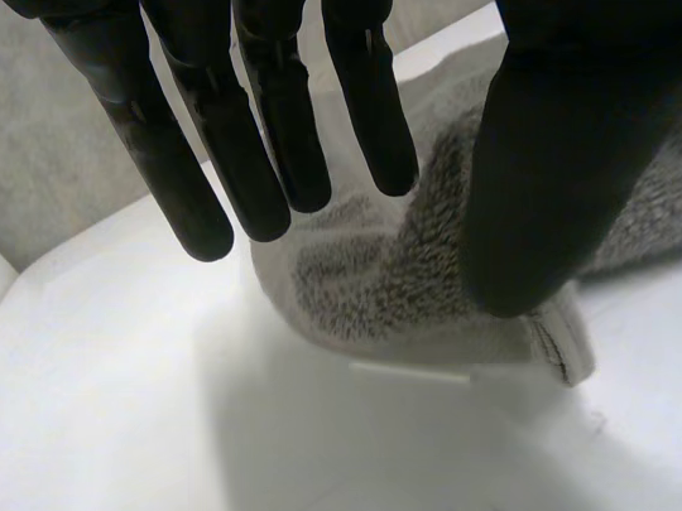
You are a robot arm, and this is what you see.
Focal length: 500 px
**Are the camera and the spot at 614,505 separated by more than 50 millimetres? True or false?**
true

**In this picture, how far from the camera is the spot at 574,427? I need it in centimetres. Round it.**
around 12 centimetres

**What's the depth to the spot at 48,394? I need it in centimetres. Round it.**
around 28 centimetres

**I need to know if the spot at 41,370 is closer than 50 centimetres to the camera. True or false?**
true

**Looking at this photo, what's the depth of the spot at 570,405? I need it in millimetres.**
around 124 millimetres

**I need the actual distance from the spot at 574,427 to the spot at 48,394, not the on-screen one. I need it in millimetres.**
around 276 millimetres

